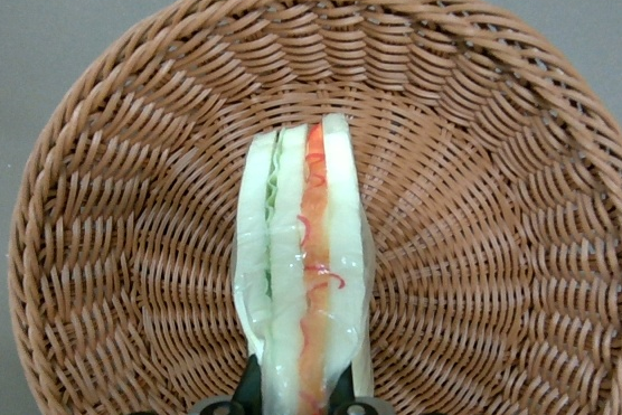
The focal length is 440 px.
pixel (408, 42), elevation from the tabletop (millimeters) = 42
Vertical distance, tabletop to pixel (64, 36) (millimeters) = 0
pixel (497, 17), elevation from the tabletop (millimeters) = 58
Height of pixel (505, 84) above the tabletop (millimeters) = 48
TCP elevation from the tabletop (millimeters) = 89
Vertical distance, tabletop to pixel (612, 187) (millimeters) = 62
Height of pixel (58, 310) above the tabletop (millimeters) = 43
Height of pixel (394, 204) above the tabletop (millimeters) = 15
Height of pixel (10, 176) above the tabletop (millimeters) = 0
